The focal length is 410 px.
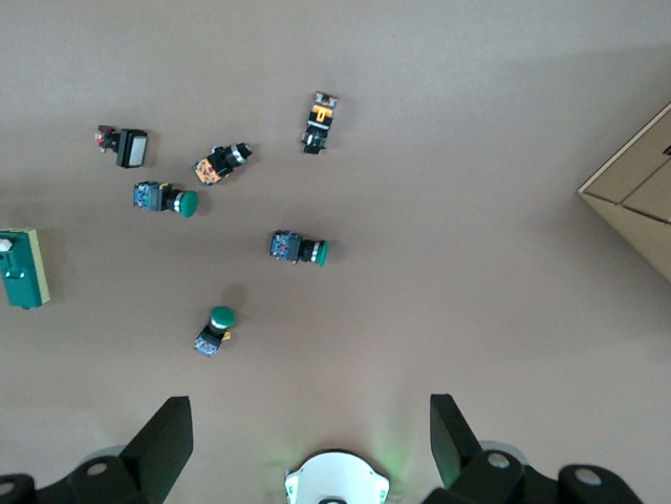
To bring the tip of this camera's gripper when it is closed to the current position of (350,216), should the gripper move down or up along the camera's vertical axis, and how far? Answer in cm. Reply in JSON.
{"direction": "up", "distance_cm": 11.2}

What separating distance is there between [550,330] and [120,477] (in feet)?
2.129

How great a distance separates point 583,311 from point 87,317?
780 mm

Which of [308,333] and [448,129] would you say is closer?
[448,129]

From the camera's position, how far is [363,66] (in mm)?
508

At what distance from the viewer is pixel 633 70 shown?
49.3 centimetres

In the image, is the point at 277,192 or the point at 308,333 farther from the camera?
the point at 308,333

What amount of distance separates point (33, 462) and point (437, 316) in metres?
0.813

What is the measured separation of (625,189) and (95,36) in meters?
0.675

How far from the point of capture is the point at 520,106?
20.25 inches

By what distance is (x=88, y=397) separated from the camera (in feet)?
2.340

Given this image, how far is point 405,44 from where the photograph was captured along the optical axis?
497mm

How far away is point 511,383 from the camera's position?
2.155 ft

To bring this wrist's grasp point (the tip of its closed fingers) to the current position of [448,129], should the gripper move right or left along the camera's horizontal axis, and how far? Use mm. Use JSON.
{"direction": "right", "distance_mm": 155}

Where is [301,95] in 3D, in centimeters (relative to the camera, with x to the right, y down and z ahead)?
(-4.7, -20.5, 52.3)

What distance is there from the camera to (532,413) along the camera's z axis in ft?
2.210

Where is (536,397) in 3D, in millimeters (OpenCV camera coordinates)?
(326, 236, 663)

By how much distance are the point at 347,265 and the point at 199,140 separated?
27.0cm

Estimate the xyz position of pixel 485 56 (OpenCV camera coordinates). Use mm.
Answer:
(182, -243, 497)

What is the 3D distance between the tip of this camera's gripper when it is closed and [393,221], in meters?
0.434

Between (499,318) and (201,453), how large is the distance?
57.9 centimetres

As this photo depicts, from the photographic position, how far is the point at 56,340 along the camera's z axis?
67.5cm

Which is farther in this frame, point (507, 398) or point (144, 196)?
point (507, 398)

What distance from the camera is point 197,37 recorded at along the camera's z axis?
506 mm

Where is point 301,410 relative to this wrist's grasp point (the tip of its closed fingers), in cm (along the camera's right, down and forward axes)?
(-5.2, 20.9, 53.3)
